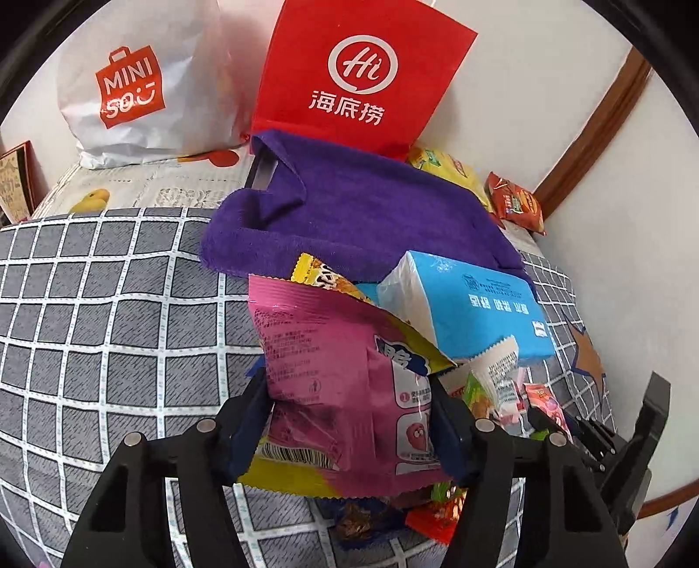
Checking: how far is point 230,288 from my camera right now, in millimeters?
Estimated at 184 mm.

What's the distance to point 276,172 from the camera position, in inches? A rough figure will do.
Roughly 11 in from the viewpoint.

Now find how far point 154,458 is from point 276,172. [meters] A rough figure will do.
Best guess: 0.29 m.

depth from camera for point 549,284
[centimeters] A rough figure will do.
Its depth is about 39 cm.

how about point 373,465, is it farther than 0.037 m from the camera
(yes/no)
Yes.

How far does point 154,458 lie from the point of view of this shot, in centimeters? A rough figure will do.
The depth is 6 cm.

